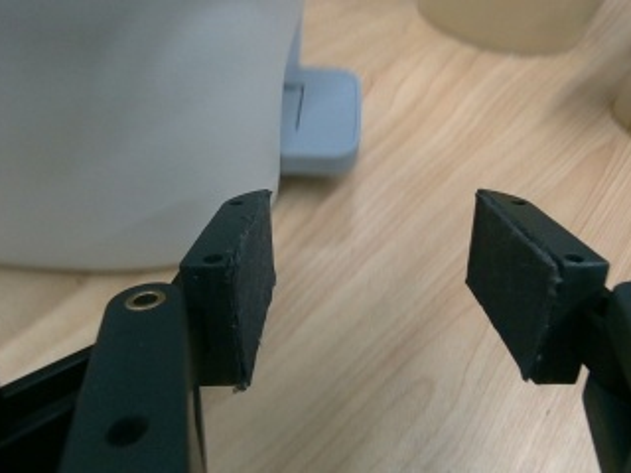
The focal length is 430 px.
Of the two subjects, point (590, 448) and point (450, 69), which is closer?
point (590, 448)

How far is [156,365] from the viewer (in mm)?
60

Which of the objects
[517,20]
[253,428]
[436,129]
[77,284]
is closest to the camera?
[253,428]

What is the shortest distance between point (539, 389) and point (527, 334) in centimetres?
8.3

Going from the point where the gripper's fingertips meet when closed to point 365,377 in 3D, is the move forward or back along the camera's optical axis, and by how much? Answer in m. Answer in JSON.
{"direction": "forward", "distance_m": 0.039}

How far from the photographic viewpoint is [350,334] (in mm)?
160

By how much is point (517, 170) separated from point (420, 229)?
0.244 ft

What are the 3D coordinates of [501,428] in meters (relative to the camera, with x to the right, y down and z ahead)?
(0.062, 0.064, 0.139)

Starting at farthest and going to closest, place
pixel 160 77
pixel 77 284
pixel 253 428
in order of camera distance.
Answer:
pixel 77 284 > pixel 253 428 > pixel 160 77

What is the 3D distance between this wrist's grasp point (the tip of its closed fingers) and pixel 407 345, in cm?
6.3

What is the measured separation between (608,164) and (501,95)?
0.079 metres

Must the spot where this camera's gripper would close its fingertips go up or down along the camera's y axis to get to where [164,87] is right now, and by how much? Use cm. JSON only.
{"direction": "up", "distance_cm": 4.2}

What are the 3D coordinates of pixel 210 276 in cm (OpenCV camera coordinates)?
(-1.8, 0.7, 7.7)

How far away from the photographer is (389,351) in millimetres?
156

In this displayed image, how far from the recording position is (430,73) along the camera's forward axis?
0.283 m

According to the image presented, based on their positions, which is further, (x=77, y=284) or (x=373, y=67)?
(x=373, y=67)

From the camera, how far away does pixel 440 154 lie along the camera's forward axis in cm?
22.8

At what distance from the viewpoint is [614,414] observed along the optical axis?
0.065 meters

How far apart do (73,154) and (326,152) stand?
0.296 ft

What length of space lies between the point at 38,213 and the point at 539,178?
22.3cm

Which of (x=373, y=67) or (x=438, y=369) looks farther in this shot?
(x=373, y=67)

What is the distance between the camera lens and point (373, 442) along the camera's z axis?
0.136 meters

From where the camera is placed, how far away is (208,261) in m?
0.080

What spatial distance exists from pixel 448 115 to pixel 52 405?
24.1cm

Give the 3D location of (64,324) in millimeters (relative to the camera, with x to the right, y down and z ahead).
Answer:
(-90, 32, 160)

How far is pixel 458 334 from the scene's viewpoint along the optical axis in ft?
0.528

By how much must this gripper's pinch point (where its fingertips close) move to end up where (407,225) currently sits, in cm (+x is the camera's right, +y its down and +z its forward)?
(2.5, -0.7, 8.4)
